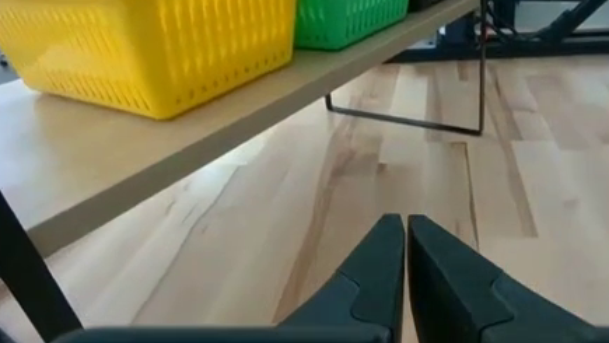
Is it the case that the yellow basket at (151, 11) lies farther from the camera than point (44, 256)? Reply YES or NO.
YES
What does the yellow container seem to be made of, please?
Plastic
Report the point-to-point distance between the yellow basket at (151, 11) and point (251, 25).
Approx. 5.7 cm
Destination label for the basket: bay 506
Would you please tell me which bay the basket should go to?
Bay 506
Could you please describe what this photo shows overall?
The view is from low down beside a table with a pale top and dark metal legs, on which colourful plastic baskets are standing. Below and beyond it is a light wood-look floor with varied grain. The dark fingers of a gripper reach in from the bottom edge, and some dark equipment is visible at the upper right.
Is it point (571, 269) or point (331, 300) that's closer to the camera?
Point (331, 300)
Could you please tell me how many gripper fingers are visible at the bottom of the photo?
Two
